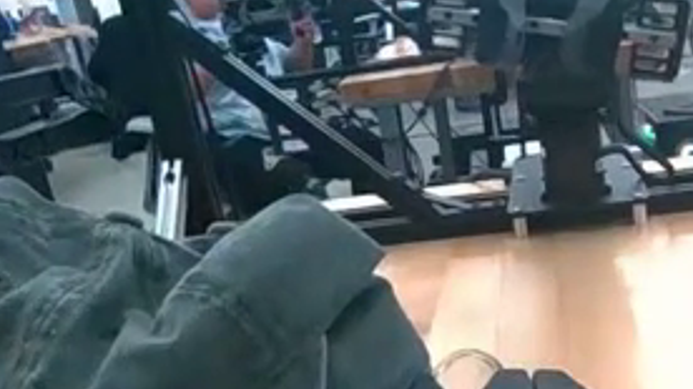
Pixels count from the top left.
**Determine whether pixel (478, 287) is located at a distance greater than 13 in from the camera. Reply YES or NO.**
YES.

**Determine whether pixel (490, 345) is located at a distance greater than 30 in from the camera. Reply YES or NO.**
NO.

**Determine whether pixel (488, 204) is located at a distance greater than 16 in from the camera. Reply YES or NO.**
YES.

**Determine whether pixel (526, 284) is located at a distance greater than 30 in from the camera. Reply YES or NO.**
NO.

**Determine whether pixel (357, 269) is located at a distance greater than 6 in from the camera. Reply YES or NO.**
YES.

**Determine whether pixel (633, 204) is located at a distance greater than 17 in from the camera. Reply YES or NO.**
YES.

